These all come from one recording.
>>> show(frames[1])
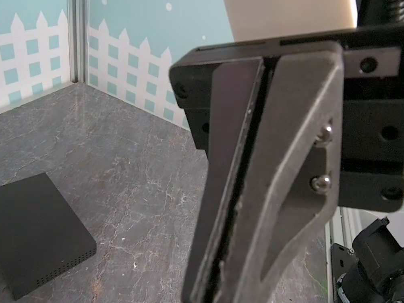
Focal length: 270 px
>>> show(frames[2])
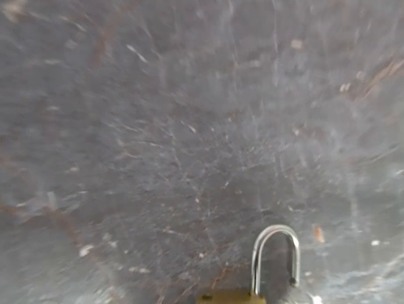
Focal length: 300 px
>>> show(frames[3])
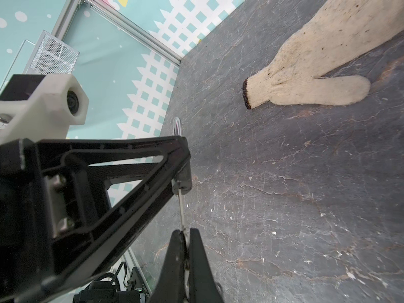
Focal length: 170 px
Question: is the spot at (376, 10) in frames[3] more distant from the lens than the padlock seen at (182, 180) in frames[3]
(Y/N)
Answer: Y

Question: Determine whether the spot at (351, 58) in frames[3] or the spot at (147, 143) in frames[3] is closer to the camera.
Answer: the spot at (147, 143) in frames[3]

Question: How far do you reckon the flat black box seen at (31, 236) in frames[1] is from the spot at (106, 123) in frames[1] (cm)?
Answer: 32.6 centimeters

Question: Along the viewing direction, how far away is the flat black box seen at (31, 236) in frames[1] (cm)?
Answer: 37.6 centimeters

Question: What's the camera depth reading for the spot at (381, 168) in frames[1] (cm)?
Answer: 10.3 centimeters

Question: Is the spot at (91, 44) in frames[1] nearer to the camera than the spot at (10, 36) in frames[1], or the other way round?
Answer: the spot at (10, 36) in frames[1]

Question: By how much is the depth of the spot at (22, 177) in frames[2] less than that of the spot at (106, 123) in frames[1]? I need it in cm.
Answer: 54.8 centimeters

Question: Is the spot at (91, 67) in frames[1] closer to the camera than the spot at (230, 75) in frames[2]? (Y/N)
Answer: N

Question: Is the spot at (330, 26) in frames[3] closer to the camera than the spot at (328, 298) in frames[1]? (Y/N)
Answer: Y

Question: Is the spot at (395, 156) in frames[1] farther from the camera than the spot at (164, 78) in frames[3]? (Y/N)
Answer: N

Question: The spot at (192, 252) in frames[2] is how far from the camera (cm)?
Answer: 10.9 centimeters

